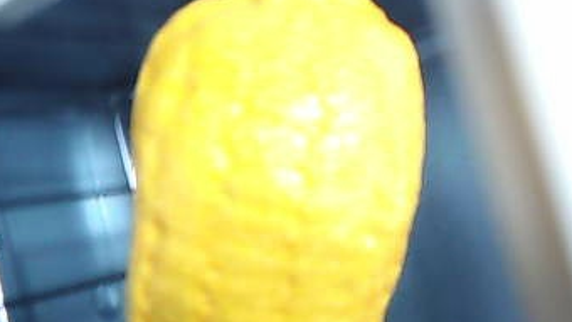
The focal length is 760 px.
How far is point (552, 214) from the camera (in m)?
0.13
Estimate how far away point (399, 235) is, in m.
0.09
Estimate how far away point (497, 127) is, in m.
0.14
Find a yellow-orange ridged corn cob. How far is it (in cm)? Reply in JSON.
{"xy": [278, 117], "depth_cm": 7.8}
